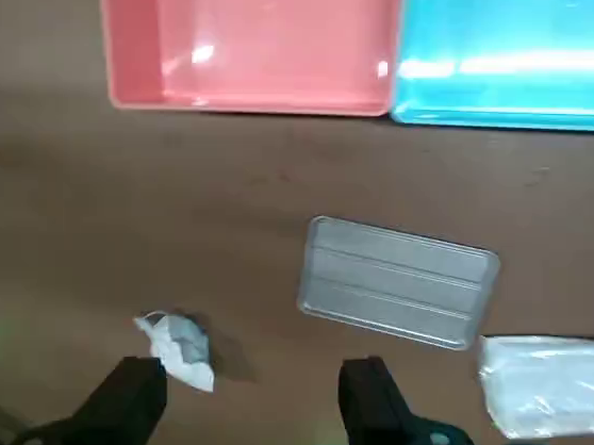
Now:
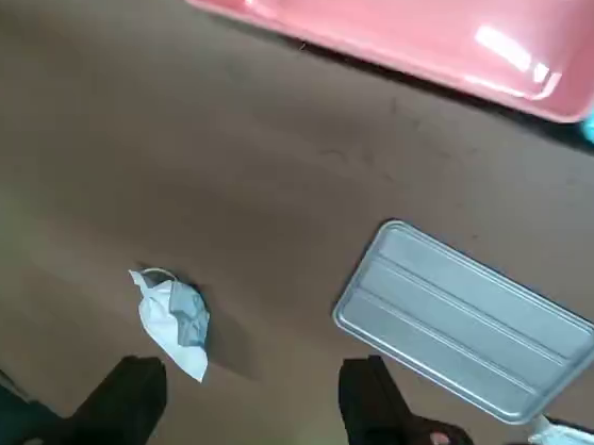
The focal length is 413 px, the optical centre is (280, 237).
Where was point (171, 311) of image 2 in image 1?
[173, 339]
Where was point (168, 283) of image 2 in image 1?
[165, 318]
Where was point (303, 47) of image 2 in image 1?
[214, 114]
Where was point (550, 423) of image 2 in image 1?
[487, 338]
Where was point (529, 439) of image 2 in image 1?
[478, 358]
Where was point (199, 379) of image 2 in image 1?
[209, 390]
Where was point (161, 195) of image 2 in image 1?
[144, 252]
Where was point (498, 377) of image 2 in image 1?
[437, 314]
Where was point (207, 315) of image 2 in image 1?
[205, 338]
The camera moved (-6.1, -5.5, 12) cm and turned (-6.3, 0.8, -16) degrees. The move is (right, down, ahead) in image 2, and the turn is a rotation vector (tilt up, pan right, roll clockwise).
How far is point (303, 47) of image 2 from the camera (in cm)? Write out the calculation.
Same point in image 1: (214, 114)
Lens distortion: small
With the camera's turn undone = (214, 114) rotated by (6.3, -0.8, 16) degrees = (250, 48)
Parallax in x = 250 - 303 = -53 px
Pixels from centre = 250 - 280 = -30 px
Depth = (focal length * move right - pixels from centre * move ahead) / parallax = (413 * (-6.1) - (-30) * 12) / (-53) = (-2519.3 - (-360)) / (-53) = -2159.3 / (-53) = 40.7 cm
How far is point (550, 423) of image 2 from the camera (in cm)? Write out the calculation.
Same point in image 1: (487, 338)
Lens distortion: small
With the camera's turn undone = (487, 338) rotated by (6.3, -0.8, 16) degrees = (446, 341)
Parallax in x = 446 - 550 = -104 px
Pixels from centre = 446 - 280 = 166 px
Depth = (focal length * move right - pixels from centre * move ahead) / parallax = (413 * (-6.1) - 166 * 12) / (-104) = (-2519.3 - 1992) / (-104) = -4511.3 / (-104) = 43.4 cm
